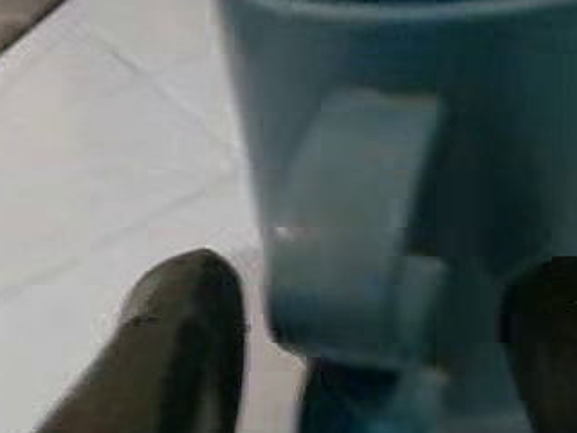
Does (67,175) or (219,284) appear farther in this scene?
(67,175)

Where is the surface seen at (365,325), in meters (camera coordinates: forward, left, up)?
(0.079, -0.008, -0.012)

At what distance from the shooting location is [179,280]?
0.086 m

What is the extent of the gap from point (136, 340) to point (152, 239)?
0.138 m

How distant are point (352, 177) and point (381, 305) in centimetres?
1.6

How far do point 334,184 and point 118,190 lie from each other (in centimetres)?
16.3

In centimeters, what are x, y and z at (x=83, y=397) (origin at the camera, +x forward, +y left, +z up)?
(6.8, 1.9, -1.7)

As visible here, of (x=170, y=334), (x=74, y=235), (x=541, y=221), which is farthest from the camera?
(x=74, y=235)

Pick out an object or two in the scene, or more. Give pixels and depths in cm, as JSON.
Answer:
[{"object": "handle", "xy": [357, 248], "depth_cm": 7.9}]

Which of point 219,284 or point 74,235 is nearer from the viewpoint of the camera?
point 219,284

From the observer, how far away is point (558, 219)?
102mm

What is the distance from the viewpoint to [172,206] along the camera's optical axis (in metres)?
0.223

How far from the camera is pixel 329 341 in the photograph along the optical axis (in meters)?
0.082

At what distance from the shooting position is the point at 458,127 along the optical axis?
0.088m

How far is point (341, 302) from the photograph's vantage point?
7.9 centimetres

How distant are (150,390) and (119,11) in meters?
0.362

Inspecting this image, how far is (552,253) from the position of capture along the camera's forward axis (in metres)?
0.105

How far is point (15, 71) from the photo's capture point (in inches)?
13.43
